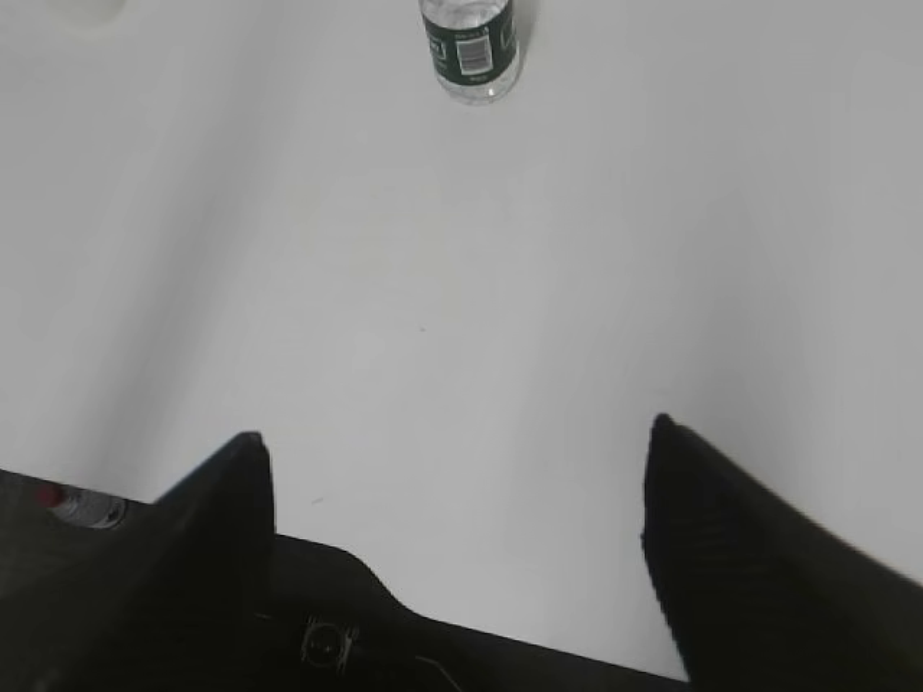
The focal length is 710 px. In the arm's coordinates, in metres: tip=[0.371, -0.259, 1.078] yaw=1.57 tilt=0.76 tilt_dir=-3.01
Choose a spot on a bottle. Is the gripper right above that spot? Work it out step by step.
Bottle: pixel (469, 49)
Where the gripper would land: (514, 531)
Offset right in the image ≈ -0.014 m
Offset up in the image ≈ 0.272 m
Image right, in the arm's axes = (cos(yaw), sin(yaw)) = (cos(1.57), sin(1.57)) = (0.001, 1.000)
Image up, in the arm's axes = (-sin(yaw), cos(yaw)) = (-1.000, 0.001)
Move = offset right * image right + offset up * image up = -0.014 * (0.001, 1.000) + 0.272 * (-1.000, 0.001) = (-0.272, -0.014) m
New position = tip + move = (0.371, -0.259) + (-0.272, -0.014) = (0.099, -0.273) m
Distance to move = sqrt((-0.272)^2 + (-0.014)^2) = 0.272 m
Lined up (within 0.02 m)? 0.272 >= 0.02, so no
